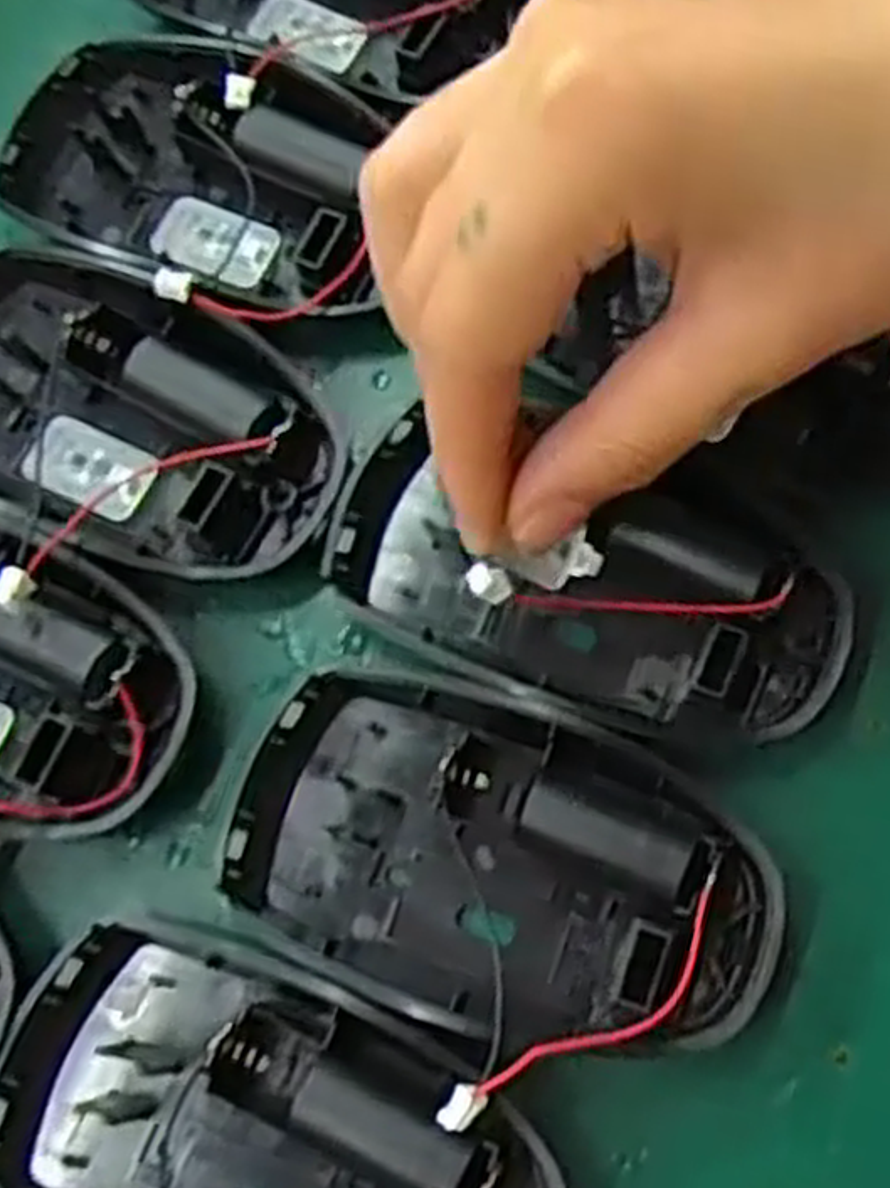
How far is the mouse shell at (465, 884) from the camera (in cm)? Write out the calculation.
Edges: (256, 753), (765, 998)
Physical span ~ 10.6 cm
Span in pixels = sqrt((765 - 256)**2 + (998 - 753)**2) = 565 px
Focal length ~ 1270 px
Depth = focal length * physical span / span in pixels = 1270 * 10.6 / 565 = 23.8 cm
